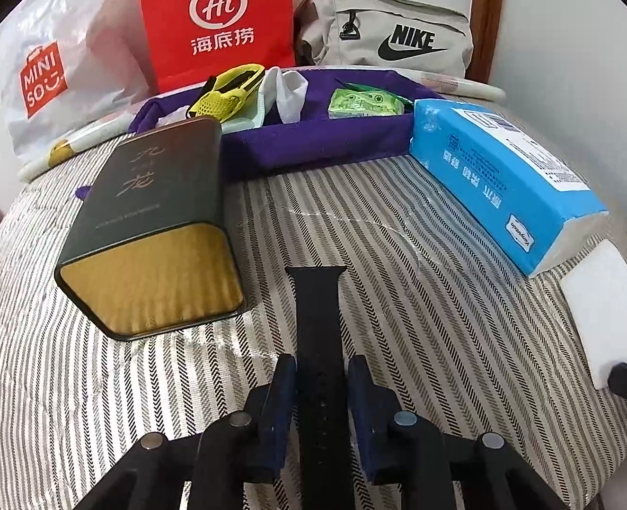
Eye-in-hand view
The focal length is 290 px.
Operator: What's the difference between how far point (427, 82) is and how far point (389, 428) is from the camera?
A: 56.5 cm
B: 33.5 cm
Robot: B
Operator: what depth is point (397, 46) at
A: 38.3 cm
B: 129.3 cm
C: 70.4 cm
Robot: A
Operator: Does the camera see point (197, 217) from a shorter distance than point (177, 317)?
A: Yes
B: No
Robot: A
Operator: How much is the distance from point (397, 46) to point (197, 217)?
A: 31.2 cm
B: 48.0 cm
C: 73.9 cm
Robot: B
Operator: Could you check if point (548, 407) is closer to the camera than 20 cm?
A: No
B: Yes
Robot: B
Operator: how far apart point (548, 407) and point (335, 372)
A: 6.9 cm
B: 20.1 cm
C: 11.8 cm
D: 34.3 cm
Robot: C
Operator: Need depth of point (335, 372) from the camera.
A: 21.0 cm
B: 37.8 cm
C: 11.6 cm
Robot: C
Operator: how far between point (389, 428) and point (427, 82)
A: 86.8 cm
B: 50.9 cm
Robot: B
